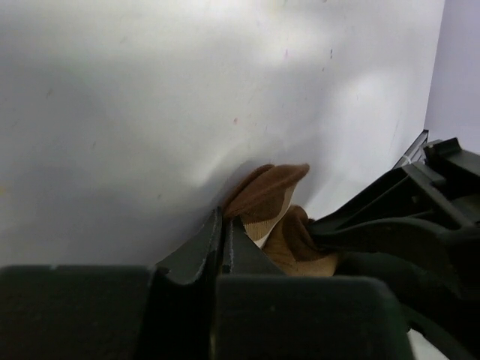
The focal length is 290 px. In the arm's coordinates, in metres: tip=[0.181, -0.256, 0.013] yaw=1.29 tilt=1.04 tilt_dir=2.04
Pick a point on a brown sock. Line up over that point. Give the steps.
Brown sock: pixel (260, 199)
Spot straight below the gripper: (227, 216)
Error right in the image ≈ 0.017 m
Error up in the image ≈ 0.007 m
Image right, in the arm's axes = (cos(yaw), sin(yaw)) = (cos(1.29), sin(1.29)) = (0.277, 0.961)
Image up, in the arm's axes = (-sin(yaw), cos(yaw)) = (-0.961, 0.277)
Move = error right × image right + error up × image up = 0.017 × (0.277, 0.961) + 0.007 × (-0.961, 0.277) = (-0.002, 0.018) m
Target = tip + move = (0.181, -0.256) + (-0.002, 0.018) = (0.179, -0.238) m
Distance to move = √((-0.002)² + 0.018²) = 0.018 m
Lined up before the move (within 0.02 m)? 0.018 < 0.02, so yes
